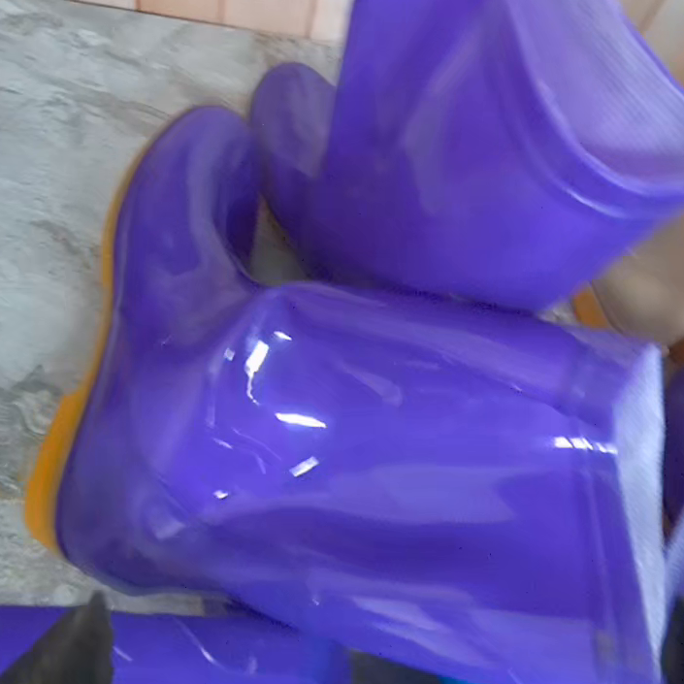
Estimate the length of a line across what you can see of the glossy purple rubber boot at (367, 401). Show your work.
True size ≈ 24.0 cm
Edges: (110, 329), (658, 483)
Size in the image = √((658 − 110)² + (483 − 329)²) = 569 px
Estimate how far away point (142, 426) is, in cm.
25.5
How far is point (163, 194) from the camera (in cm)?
33.0
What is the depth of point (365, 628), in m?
0.235
